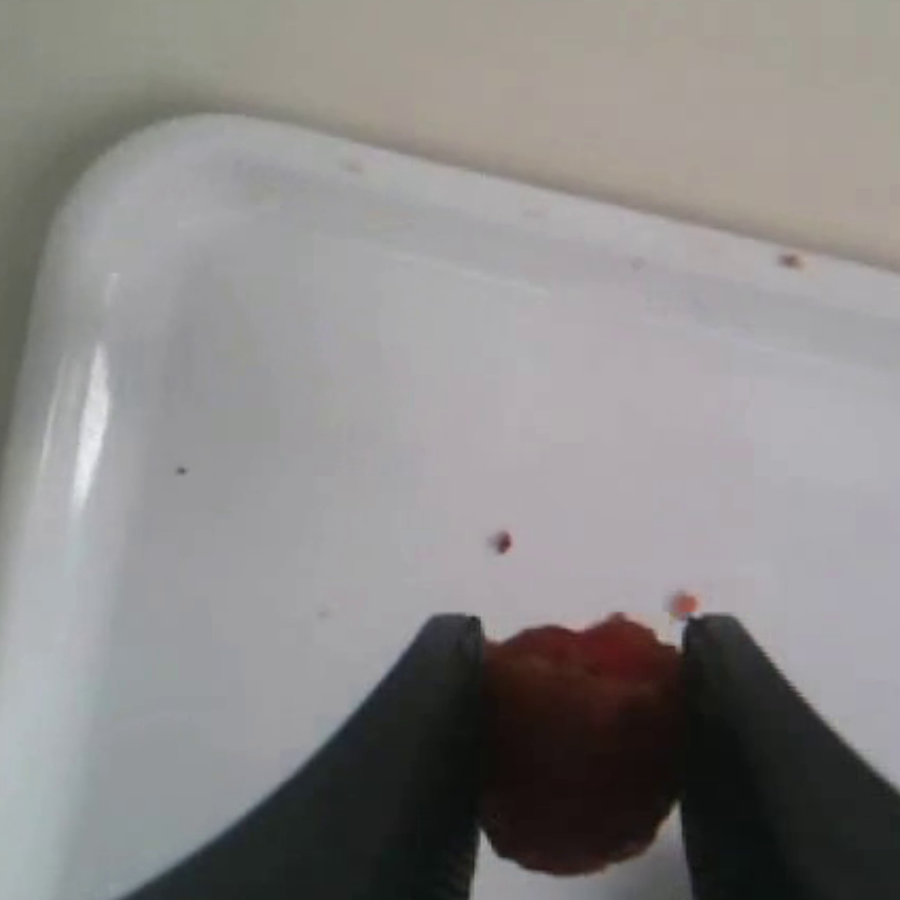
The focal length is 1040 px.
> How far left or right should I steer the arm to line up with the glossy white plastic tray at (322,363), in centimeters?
left by 4.4 centimeters
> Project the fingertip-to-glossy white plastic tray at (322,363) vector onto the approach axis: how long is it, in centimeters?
7.2 centimeters
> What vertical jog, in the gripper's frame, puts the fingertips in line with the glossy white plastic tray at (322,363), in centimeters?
up by 1.5 centimeters
